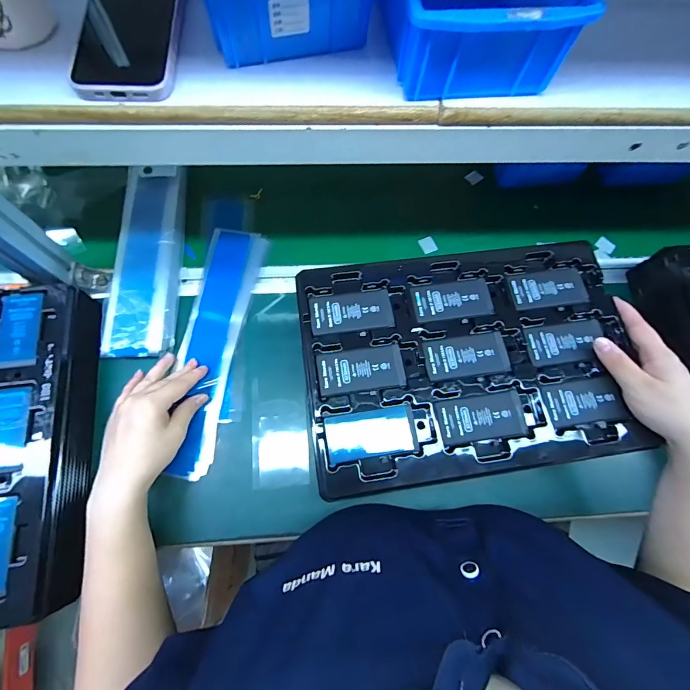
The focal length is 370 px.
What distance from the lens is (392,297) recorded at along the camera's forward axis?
0.395m

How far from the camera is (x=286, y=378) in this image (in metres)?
0.467

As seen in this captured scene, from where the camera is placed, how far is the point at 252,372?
0.459m

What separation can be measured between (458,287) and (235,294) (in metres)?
0.283

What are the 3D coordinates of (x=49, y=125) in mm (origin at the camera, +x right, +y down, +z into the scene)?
(-235, -175, 294)

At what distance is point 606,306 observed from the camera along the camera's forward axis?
0.398 meters

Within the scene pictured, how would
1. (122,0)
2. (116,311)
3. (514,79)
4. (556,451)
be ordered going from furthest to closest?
(122,0)
(116,311)
(556,451)
(514,79)

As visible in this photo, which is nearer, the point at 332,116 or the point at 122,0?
the point at 332,116

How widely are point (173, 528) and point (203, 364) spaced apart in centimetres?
18.2

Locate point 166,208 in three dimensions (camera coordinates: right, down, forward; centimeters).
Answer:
(-24.1, -18.5, 49.9)

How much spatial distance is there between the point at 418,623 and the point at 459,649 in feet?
0.170

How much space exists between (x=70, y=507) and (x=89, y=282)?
0.266m

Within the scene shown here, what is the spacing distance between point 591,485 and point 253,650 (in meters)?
0.418

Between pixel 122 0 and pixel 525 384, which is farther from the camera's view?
pixel 122 0

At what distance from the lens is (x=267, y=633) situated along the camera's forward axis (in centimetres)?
23.1

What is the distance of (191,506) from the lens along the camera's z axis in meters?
0.407

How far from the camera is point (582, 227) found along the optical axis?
610 millimetres

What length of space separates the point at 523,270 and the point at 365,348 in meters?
0.198

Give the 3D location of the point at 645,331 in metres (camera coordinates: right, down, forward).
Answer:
(0.297, -0.014, 0.365)

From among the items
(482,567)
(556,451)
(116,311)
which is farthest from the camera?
(116,311)

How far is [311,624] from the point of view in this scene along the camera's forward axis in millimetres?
227

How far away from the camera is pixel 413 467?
333 mm

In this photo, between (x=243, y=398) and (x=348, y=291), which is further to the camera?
(x=243, y=398)
